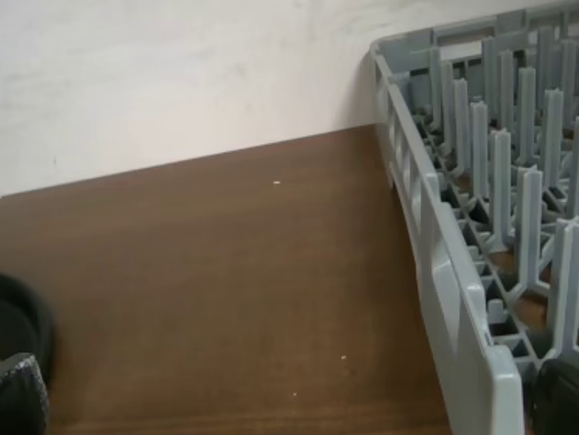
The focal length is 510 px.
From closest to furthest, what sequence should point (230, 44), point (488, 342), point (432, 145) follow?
point (488, 342), point (432, 145), point (230, 44)

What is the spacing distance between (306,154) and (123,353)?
30.7cm

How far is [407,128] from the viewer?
33.6cm

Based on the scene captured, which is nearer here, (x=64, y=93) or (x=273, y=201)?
(x=273, y=201)

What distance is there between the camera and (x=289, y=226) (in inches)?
18.01

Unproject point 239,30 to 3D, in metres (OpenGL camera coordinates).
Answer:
(-0.055, 0.209, -0.553)

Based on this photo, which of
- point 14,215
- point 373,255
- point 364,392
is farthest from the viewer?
point 14,215

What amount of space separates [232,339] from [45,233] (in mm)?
307

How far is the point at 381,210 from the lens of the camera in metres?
0.448

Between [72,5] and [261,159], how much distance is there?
270 millimetres

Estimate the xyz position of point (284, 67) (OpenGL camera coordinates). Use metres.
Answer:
(-0.005, 0.173, -0.574)

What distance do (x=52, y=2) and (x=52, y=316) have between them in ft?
1.138

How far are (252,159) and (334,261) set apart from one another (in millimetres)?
234

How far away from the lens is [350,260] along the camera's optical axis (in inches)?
15.73

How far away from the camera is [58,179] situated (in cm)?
65.6

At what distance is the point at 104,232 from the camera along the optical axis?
0.522 meters

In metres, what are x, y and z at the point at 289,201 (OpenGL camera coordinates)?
(0.000, 0.016, -0.496)

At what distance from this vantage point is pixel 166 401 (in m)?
0.318

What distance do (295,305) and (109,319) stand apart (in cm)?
15.2

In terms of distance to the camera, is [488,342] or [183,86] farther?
[183,86]

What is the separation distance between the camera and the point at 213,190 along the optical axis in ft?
1.804

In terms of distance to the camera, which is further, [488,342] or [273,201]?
[273,201]

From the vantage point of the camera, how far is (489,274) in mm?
317
